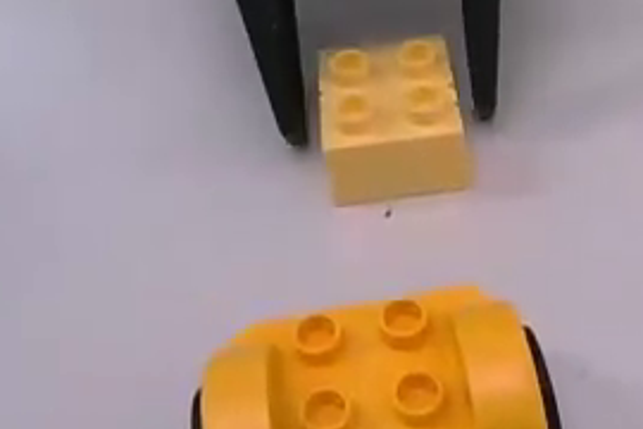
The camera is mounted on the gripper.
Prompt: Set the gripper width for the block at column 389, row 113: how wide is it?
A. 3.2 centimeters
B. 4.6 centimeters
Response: A

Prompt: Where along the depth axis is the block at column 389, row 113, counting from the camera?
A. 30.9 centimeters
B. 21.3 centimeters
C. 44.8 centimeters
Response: B

